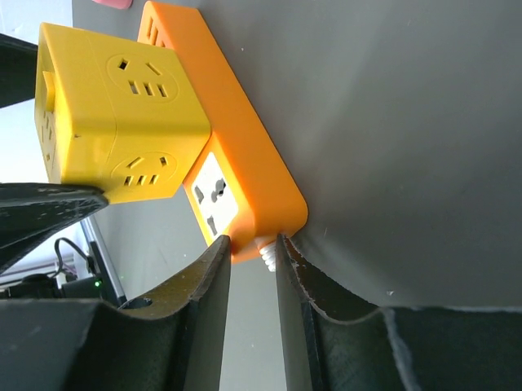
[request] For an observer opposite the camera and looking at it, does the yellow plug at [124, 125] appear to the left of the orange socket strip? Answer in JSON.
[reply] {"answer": "no"}
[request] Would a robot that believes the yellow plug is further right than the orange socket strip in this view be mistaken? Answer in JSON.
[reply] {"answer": "yes"}
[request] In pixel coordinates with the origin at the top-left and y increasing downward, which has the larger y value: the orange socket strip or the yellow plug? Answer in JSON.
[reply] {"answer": "the orange socket strip"}
